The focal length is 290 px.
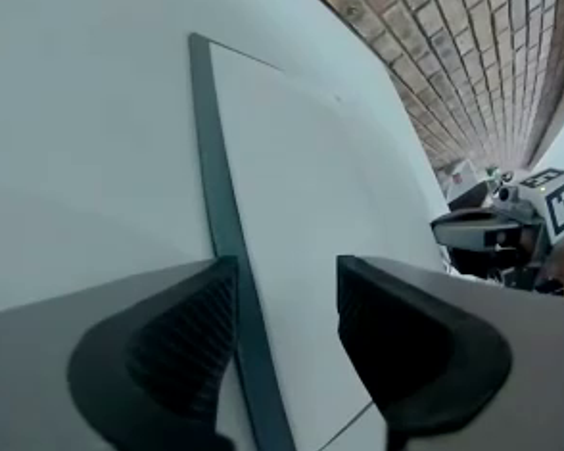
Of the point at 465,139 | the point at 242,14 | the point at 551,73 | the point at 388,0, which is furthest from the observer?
the point at 465,139

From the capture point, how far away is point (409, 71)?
674mm

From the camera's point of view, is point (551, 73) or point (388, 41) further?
point (551, 73)

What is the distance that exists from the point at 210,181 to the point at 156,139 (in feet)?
0.10

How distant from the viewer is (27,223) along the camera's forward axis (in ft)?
0.25

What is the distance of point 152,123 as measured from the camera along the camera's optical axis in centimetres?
11.4

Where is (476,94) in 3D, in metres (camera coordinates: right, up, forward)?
(0.773, 0.450, 0.920)

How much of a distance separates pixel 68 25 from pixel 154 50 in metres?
0.04

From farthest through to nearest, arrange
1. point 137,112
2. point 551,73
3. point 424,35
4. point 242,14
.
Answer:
point 551,73 > point 424,35 > point 242,14 > point 137,112

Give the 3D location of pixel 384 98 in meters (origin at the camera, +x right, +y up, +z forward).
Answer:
(0.183, 0.211, 0.452)

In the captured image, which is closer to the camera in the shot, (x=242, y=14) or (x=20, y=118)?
(x=20, y=118)

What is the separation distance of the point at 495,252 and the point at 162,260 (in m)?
0.38

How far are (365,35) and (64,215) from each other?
62.8cm

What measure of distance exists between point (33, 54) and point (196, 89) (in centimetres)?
7.9

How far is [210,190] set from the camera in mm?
129

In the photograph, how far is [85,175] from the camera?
0.297 feet

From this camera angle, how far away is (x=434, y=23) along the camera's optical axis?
1.641ft

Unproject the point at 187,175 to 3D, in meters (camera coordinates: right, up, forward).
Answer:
(-0.042, 0.020, 0.123)

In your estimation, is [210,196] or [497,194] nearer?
[210,196]

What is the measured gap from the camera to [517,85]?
3.048ft

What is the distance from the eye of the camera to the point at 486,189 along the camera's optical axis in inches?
48.60

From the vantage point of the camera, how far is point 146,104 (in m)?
0.11

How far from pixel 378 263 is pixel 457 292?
30 millimetres
